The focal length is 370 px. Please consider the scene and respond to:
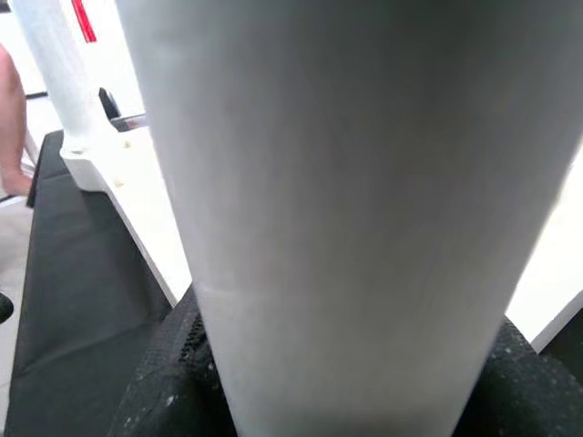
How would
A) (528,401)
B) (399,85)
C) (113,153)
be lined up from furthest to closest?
(113,153) → (528,401) → (399,85)

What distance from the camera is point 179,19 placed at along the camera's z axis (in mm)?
38

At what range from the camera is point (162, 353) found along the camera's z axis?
0.062 meters

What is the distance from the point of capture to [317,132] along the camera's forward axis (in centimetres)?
4.0

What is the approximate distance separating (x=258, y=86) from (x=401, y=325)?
37 mm

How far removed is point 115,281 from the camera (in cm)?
28.1

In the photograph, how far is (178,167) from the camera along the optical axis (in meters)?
0.049

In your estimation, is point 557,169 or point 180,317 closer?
point 557,169

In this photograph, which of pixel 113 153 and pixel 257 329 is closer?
pixel 257 329

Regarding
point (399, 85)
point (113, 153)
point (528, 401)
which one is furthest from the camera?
point (113, 153)

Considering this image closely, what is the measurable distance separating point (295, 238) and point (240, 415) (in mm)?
37

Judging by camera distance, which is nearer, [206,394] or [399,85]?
[399,85]

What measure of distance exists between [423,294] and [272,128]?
0.029 m

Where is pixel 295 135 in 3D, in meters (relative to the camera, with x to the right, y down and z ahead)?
(0.001, -0.009, 0.040)

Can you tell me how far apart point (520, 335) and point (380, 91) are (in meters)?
0.055

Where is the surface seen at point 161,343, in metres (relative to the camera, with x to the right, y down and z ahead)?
(-0.022, 0.022, 0.064)

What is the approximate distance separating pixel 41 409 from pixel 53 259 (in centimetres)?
14.0

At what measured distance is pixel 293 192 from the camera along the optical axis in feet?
0.142

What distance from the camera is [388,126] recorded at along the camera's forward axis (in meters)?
0.039

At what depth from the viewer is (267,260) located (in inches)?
1.93

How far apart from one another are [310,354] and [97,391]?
8.18 inches

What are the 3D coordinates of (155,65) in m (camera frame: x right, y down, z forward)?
(-0.016, -0.017, 0.042)

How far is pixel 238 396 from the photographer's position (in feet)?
0.200
